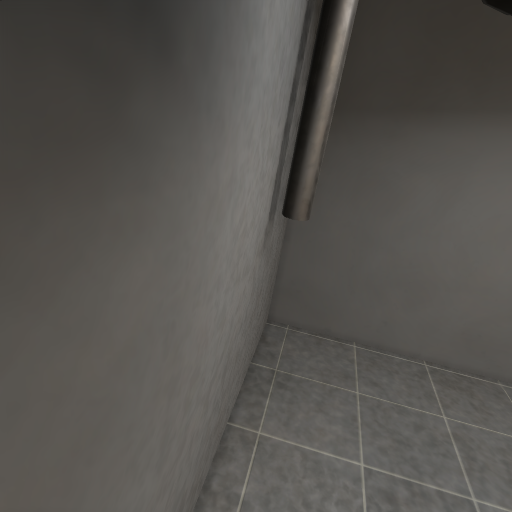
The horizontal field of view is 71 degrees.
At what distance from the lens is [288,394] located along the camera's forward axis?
6.014 feet

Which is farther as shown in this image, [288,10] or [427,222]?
[427,222]

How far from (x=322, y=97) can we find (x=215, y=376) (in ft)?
3.124

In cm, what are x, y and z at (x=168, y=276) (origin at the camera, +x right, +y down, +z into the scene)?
(-12.8, 3.0, 52.3)

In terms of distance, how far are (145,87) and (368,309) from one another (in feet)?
7.121

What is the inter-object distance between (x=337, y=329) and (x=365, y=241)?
2.072ft

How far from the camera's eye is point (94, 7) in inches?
10.32

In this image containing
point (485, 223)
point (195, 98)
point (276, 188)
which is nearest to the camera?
point (195, 98)

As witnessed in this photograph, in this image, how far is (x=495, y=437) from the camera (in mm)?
1788

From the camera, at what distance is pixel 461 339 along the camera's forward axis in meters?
2.223

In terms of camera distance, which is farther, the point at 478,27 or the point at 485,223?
the point at 485,223

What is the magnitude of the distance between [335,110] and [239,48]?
1507 mm

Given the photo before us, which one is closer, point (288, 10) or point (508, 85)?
point (288, 10)

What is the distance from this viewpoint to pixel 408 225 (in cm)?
207.2

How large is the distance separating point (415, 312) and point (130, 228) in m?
2.196

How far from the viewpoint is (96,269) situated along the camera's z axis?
1.119ft

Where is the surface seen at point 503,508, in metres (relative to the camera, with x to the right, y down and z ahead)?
(0.989, 1.009, 1.433)

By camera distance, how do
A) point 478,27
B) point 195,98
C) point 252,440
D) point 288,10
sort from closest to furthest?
point 195,98
point 288,10
point 252,440
point 478,27

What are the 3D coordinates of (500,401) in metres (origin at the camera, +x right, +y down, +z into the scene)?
(1.404, 0.836, 2.059)

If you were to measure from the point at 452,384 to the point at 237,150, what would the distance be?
6.873 ft

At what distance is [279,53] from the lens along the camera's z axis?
0.907 meters

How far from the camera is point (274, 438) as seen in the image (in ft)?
5.142

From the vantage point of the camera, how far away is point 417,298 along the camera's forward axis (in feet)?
7.216
